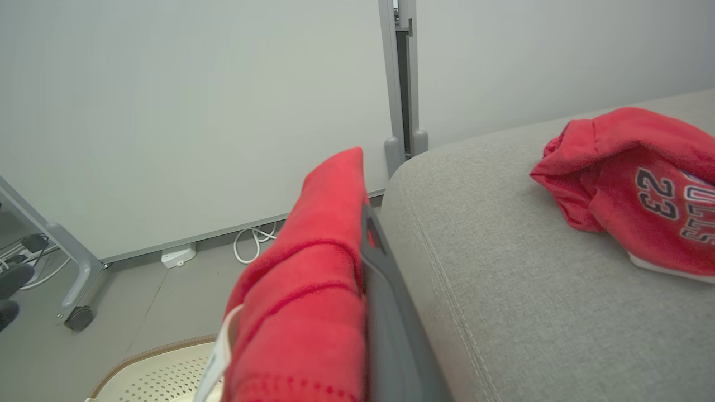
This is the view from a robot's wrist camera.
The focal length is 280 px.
What is the true 3D distance from the surface at (436, 112) to the surface at (101, 219)? Round it. 0.94 metres
How far would I have to move to get from the surface at (396, 149) to the surface at (435, 198) in a straight line? Round it. 0.41 metres
When you look at this photo, can you tell me which of the two, the surface at (482, 215) or the surface at (101, 219), is positioned farther away from the camera that took it? the surface at (101, 219)
